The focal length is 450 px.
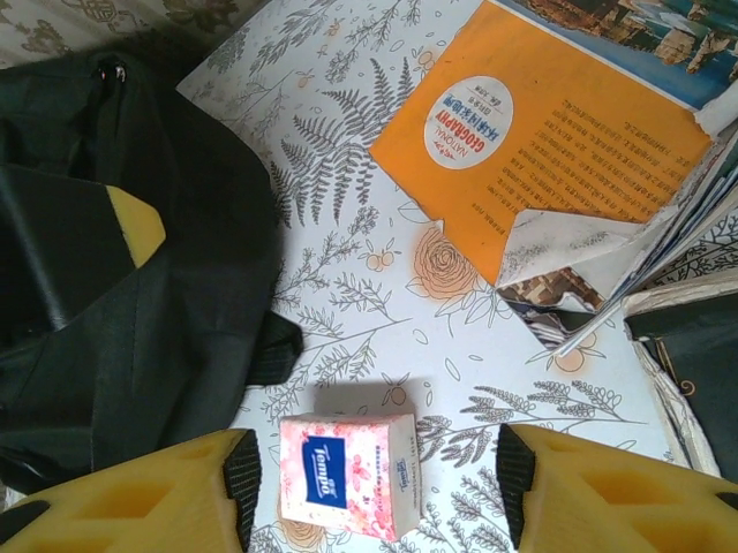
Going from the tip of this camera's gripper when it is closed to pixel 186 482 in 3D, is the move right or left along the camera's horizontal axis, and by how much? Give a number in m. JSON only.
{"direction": "left", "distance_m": 0.030}

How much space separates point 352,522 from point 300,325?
122 millimetres

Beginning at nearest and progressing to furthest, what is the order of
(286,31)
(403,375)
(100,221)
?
(100,221)
(403,375)
(286,31)

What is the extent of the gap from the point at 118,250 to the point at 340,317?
5.09 inches

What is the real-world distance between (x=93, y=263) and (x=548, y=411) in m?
0.20

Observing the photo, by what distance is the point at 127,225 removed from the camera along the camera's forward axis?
0.19 meters

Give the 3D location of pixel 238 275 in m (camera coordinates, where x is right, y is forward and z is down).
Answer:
(-0.081, 0.270, 0.000)

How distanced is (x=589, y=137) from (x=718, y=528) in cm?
17.2

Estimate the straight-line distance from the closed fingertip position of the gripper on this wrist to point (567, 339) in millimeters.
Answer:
118

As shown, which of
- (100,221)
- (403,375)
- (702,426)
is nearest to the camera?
(702,426)

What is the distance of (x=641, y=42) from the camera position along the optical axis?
0.19 meters

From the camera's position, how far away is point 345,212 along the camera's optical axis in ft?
0.94

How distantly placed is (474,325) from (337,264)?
9.9 cm

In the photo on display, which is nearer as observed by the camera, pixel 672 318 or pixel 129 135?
pixel 672 318

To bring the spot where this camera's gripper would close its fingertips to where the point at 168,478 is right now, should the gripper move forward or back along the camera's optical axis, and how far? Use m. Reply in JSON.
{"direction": "back", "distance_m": 0.023}

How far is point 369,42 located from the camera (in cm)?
29.8

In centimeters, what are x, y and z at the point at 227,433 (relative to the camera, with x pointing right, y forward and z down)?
(-2.8, 8.6, 3.0)

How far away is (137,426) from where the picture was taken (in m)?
0.25

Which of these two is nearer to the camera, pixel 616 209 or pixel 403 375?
pixel 616 209

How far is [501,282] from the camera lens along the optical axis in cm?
20.5

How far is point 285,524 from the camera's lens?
271mm

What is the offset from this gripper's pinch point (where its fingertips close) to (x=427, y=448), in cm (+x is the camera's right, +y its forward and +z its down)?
(2.6, 13.2, 5.1)

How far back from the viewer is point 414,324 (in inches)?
9.49

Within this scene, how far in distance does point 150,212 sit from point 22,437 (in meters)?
0.22

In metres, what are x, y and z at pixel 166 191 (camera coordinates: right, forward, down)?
(-0.116, 0.253, -0.048)

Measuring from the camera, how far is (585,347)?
0.620 feet

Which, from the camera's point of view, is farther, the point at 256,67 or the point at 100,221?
the point at 256,67
